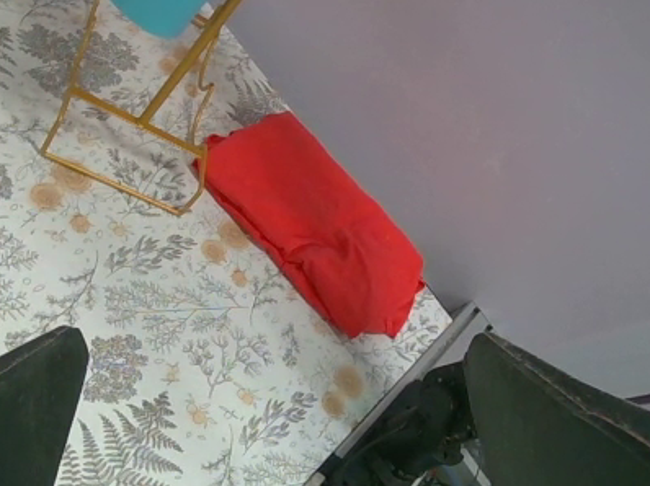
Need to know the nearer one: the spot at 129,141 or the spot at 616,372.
spot at 616,372

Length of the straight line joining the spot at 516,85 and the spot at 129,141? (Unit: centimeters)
46.8

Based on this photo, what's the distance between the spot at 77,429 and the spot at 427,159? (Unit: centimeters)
58.9

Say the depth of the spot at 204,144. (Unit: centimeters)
67.9

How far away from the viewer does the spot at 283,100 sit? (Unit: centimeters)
96.4

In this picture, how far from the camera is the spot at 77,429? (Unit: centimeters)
47.7

